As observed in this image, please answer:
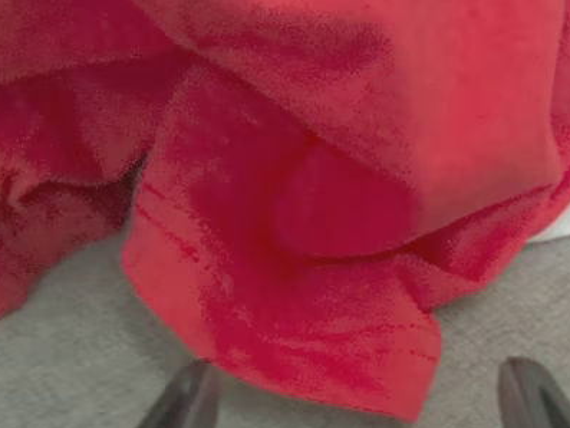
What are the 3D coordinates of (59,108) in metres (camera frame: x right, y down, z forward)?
(-0.041, -0.019, 0.139)

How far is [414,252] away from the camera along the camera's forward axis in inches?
5.52

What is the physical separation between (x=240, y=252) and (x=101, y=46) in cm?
4.1

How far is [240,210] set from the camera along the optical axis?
0.436 ft

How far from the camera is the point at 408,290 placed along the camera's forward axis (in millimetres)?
134

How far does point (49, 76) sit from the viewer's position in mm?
136

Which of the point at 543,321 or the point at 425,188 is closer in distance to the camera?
the point at 425,188

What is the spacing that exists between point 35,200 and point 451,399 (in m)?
0.093

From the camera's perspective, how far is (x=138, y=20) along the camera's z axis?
12.2cm

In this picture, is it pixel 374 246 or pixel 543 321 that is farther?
pixel 543 321

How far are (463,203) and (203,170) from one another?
4.7cm

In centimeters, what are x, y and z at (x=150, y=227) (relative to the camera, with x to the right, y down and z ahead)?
(-2.5, 0.3, 13.4)

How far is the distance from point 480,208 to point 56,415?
8.9cm

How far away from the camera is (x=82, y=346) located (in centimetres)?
14.7

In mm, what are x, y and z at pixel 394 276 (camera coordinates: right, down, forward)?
(21, 12, 132)

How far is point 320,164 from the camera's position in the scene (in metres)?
0.125

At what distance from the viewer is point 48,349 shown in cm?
14.6

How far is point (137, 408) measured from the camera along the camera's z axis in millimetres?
133

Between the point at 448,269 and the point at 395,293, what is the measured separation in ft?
0.059

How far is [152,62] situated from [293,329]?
53mm

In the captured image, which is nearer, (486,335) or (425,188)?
(425,188)
